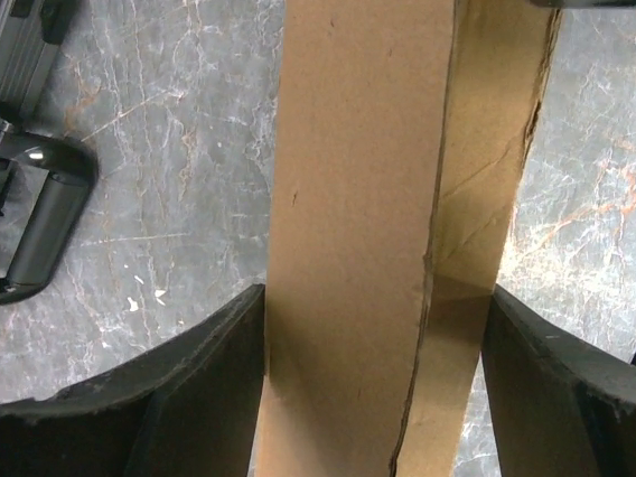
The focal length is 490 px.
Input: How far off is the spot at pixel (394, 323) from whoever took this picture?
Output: 0.097m
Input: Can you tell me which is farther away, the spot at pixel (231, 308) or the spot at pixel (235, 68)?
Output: the spot at pixel (235, 68)
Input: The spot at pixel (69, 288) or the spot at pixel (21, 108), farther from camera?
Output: the spot at pixel (69, 288)
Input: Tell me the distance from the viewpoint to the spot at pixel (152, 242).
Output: 0.357m
